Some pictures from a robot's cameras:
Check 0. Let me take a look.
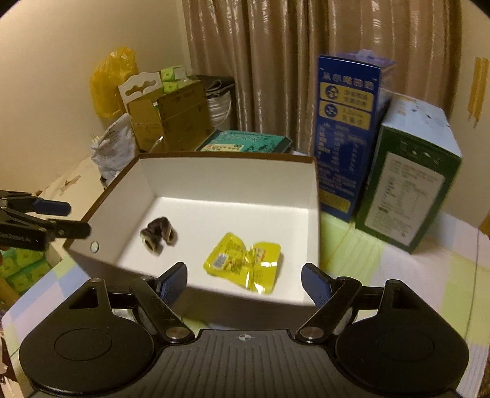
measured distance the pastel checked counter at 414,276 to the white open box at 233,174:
14.4 in
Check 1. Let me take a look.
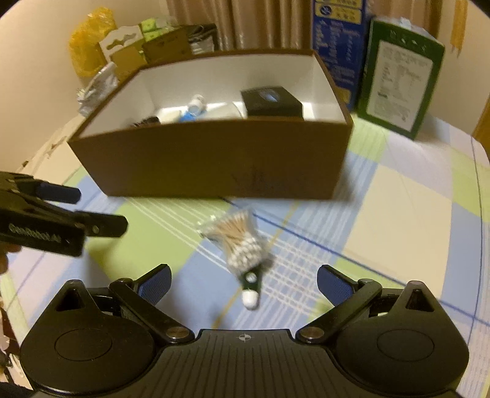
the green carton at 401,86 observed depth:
10.7 in
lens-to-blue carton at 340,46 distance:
11.3 in
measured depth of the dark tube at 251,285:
8.5 in
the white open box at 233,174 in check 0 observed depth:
16.0 in
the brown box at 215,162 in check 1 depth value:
9.5 in
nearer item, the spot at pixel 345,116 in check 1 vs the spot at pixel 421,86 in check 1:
the spot at pixel 345,116 in check 1
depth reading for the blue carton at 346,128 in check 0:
11.5 in
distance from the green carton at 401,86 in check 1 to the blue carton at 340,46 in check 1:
4.8 in
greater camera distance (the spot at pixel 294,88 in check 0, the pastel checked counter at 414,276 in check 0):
the spot at pixel 294,88 in check 0
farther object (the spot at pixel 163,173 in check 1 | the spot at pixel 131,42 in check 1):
the spot at pixel 131,42 in check 1
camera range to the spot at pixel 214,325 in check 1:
8.1 in
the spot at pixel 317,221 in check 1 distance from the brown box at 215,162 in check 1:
5.4 in
